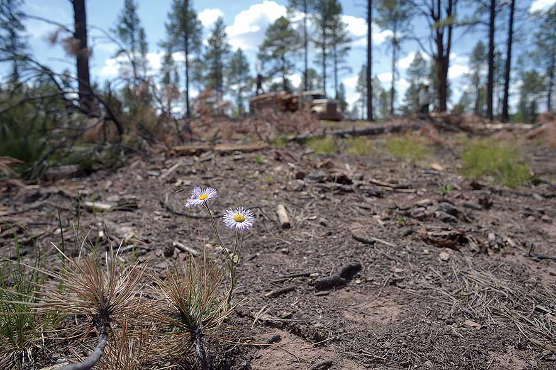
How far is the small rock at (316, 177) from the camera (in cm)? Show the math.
Edge pixels: (305, 176), (328, 176)
Real size: about 22.2 cm
Size in the image = 328 - 305 = 23 px
Focal length: about 320 px
Depth = focal length * real size / size in the image = 320 * 22.2 / 23 = 308.9 cm
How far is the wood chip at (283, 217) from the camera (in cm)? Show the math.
Edge pixels: (279, 203), (286, 228)
Real size: about 18.5 cm
Size in the image = sqrt((286 - 279)^2 + (228 - 203)^2) = 26 px
Depth = focal length * real size / size in the image = 320 * 18.5 / 26 = 227.7 cm
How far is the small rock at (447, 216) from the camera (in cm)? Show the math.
Edge pixels: (434, 212), (456, 221)
Real size: about 16.7 cm
Size in the image = sqrt((456 - 434)^2 + (221 - 212)^2) = 24 px
Depth = focal length * real size / size in the image = 320 * 16.7 / 24 = 222.7 cm
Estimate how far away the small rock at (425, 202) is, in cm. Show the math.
Edge pixels: (416, 205), (431, 200)
Real size: about 13.2 cm
Size in the image = sqrt((431 - 416)^2 + (205 - 200)^2) = 16 px
Depth = focal length * real size / size in the image = 320 * 13.2 / 16 = 264.0 cm
